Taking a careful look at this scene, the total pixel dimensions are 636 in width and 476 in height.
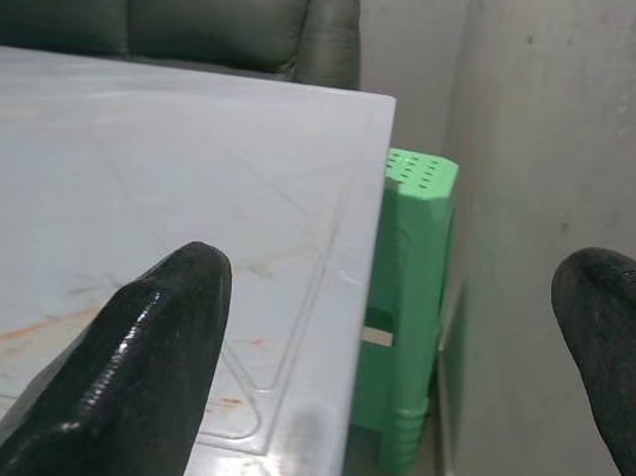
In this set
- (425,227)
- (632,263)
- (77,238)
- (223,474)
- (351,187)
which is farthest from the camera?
(425,227)

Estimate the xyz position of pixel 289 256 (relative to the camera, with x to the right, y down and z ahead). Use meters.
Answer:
(-0.018, 0.011, 0.317)

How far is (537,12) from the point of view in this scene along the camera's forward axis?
2.715 feet

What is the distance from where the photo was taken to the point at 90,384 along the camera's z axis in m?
0.062

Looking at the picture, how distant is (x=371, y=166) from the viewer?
51.2 centimetres

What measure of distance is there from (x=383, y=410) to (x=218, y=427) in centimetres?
89.1

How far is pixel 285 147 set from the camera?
544 millimetres

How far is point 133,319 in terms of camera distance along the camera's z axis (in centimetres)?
7.2

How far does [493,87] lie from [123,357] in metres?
1.155

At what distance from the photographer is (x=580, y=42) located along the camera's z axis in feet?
1.982

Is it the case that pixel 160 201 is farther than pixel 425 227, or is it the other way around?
pixel 425 227

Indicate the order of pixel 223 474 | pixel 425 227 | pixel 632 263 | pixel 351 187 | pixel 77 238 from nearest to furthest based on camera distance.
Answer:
pixel 632 263 < pixel 223 474 < pixel 77 238 < pixel 351 187 < pixel 425 227

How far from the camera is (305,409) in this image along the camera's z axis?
8.12 inches

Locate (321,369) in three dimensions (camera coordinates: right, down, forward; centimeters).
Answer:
(0.1, 5.7, 22.8)

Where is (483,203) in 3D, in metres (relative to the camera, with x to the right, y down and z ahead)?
(0.329, -0.071, 1.024)

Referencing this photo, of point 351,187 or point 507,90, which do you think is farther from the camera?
point 507,90

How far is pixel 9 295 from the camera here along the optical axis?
0.839ft

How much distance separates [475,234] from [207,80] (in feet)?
1.943

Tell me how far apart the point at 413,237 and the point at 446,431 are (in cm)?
42.6

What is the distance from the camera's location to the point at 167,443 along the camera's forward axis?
7.2 cm

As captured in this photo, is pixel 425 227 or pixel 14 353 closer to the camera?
pixel 14 353

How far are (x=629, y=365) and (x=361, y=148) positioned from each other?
50.5cm

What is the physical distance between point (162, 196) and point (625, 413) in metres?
0.354
